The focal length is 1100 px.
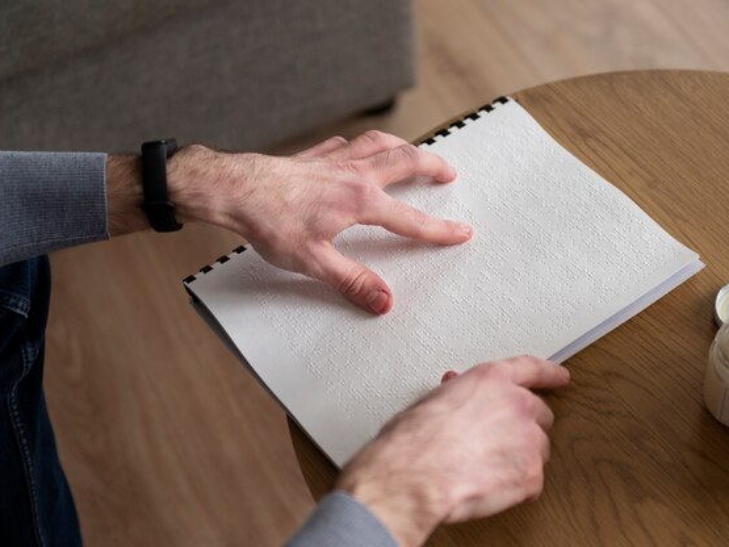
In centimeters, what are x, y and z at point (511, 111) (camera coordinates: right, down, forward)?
(15, -16, 110)

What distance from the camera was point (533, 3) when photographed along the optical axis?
6.79 ft

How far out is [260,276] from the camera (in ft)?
3.31

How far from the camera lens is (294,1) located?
1.69m

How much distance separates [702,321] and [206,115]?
1043mm

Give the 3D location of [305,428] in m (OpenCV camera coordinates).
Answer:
(-0.05, 0.13, 0.89)

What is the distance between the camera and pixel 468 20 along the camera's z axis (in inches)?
81.0

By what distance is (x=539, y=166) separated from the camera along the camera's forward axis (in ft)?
3.42

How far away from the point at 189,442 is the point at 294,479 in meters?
0.17

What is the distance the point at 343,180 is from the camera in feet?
3.32

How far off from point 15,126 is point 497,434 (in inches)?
42.9

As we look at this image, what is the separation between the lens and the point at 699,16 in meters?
2.00

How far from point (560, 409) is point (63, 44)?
3.21ft

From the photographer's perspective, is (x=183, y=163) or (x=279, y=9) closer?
(x=183, y=163)

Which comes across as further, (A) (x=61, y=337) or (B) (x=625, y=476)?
(A) (x=61, y=337)

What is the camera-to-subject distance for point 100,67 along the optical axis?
5.42ft

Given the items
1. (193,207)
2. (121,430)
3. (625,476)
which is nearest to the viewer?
(625,476)

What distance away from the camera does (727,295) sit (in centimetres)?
93

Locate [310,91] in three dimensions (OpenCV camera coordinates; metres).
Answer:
(-0.09, -0.30, 1.82)

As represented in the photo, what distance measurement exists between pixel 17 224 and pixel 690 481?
0.62 metres

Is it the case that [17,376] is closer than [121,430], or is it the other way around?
[17,376]

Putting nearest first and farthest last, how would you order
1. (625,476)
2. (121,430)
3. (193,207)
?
(625,476)
(193,207)
(121,430)

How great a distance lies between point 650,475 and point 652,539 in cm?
5
